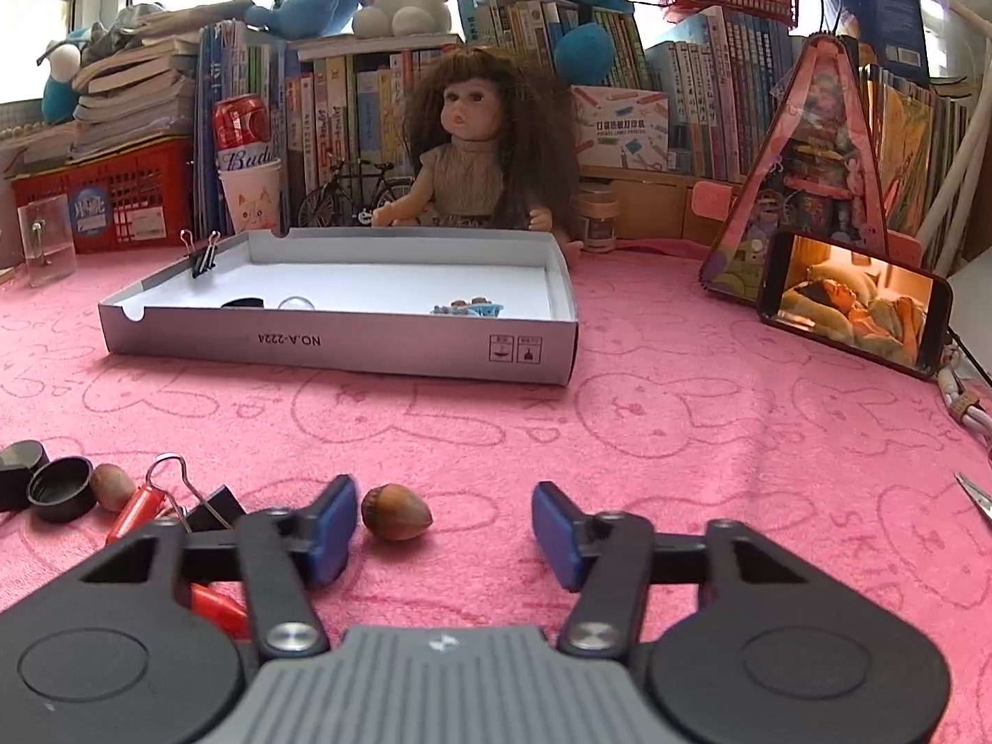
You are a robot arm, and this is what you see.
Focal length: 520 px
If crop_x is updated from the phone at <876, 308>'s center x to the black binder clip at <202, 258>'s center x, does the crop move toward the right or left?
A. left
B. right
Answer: A
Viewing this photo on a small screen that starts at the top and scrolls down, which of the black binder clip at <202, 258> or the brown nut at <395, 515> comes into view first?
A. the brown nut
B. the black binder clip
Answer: B
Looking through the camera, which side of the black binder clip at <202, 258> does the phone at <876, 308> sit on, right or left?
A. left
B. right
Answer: B
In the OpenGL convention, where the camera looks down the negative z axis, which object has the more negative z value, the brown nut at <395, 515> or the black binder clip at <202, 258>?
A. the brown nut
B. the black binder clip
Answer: B
